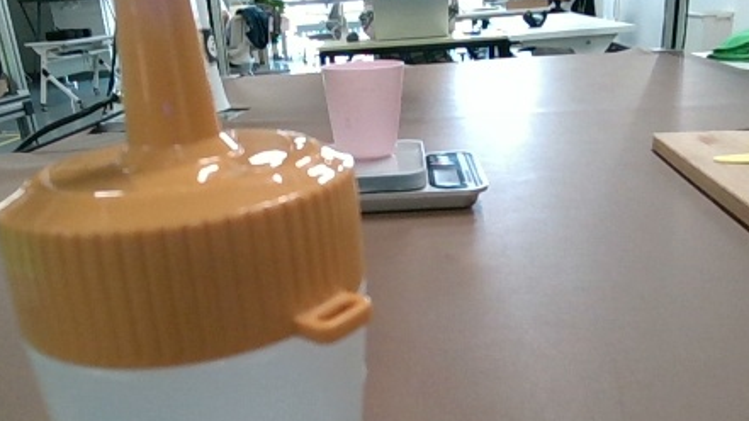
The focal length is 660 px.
Is the bottle seen at (182, 262) neither right of the centre nor in the exact middle of the photo?
=> Yes.
Tap the cup on its left side, camera view. Does the cup end up farther or closer, relative to the bottle seen at (182, 262)?
=> Farther.
If a photographer sorted just the cup and the bottle seen at (182, 262) into near and far layers, would the bottle seen at (182, 262) go in the foreground or the background?
=> The foreground.
